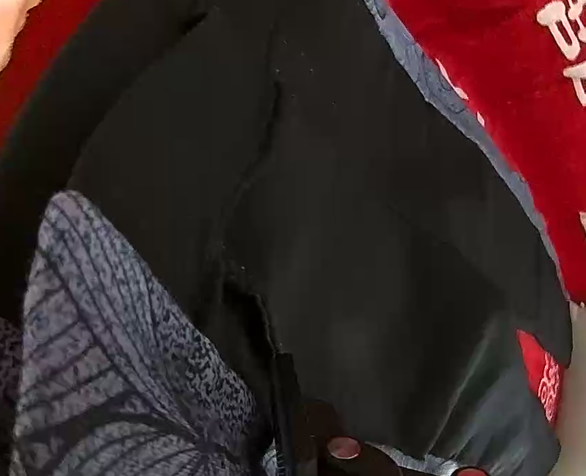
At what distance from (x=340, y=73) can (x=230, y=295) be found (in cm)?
13.2

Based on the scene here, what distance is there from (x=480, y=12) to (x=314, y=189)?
28.8cm

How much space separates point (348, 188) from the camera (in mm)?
194

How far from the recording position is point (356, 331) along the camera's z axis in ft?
0.59

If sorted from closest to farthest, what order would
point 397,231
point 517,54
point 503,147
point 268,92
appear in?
point 268,92
point 397,231
point 517,54
point 503,147

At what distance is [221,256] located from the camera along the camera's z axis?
137 mm

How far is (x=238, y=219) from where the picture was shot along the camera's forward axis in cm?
14.4

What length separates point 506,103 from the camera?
401mm

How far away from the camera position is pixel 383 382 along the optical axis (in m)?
0.19

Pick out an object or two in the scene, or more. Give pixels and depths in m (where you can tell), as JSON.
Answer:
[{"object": "pants", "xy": [308, 175], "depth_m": 0.172}, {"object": "printed fabric", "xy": [105, 393]}]

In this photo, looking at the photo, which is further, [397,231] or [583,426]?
[583,426]

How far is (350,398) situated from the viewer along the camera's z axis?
0.17 metres

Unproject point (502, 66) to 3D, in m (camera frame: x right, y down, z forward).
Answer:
(0.215, -0.172, 0.362)

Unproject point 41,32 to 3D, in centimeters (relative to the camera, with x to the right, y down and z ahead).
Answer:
(-8.9, -7.8, 12.1)

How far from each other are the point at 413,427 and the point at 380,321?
0.198ft

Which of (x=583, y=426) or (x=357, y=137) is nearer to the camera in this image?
(x=357, y=137)

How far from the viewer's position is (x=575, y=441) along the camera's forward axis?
480 millimetres

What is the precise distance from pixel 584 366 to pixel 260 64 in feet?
2.21
